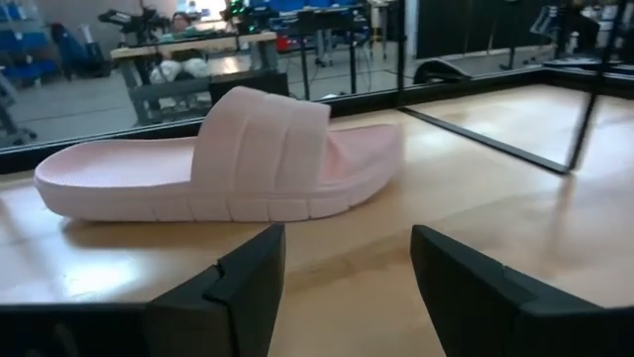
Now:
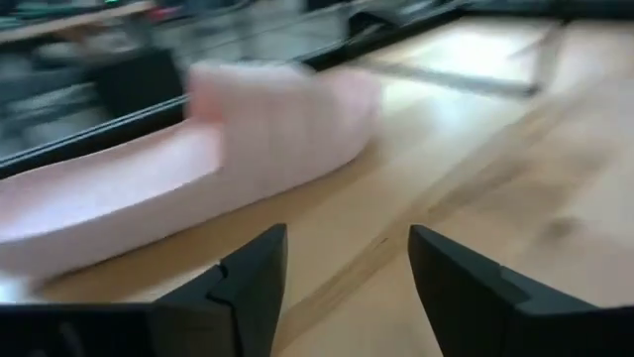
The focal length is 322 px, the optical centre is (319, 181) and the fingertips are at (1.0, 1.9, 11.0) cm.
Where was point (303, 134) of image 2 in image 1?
[274, 167]
